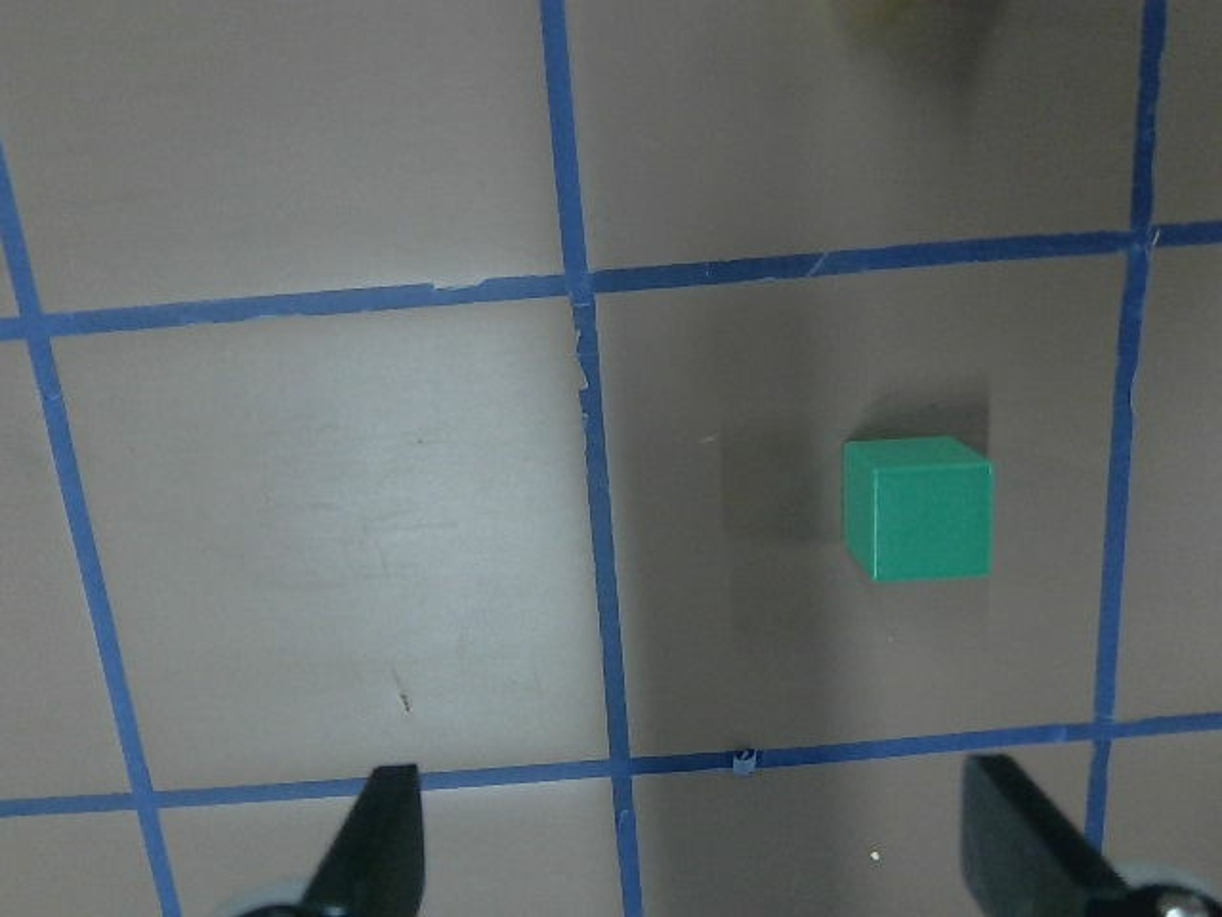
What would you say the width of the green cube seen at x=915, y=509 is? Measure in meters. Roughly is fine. 0.06 meters wide.
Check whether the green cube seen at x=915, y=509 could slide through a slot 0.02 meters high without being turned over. no
